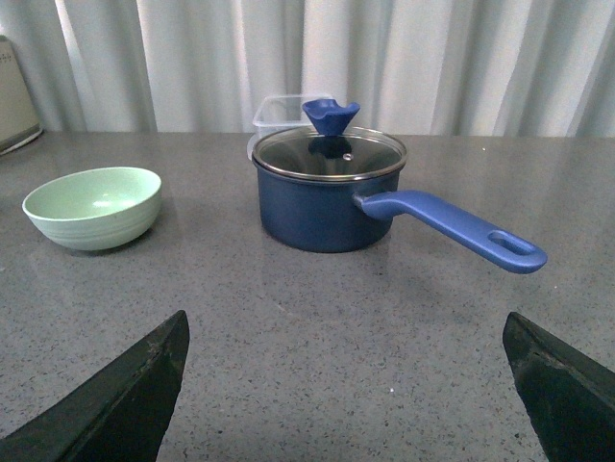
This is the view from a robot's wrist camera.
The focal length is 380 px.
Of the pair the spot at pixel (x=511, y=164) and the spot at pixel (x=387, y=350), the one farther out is the spot at pixel (x=511, y=164).
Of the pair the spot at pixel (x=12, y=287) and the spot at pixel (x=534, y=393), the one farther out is the spot at pixel (x=12, y=287).
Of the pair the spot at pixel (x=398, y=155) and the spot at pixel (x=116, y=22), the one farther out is the spot at pixel (x=116, y=22).
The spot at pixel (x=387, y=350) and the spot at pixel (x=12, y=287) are 35 centimeters apart.
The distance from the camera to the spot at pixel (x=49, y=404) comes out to 25 centimeters.
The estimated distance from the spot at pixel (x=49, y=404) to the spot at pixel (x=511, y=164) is 69 centimeters.
